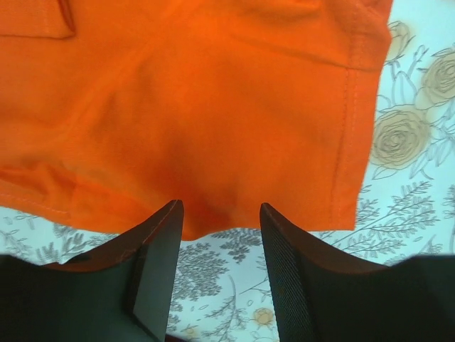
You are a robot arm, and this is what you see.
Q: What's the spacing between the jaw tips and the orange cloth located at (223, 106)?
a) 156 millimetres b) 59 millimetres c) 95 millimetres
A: b
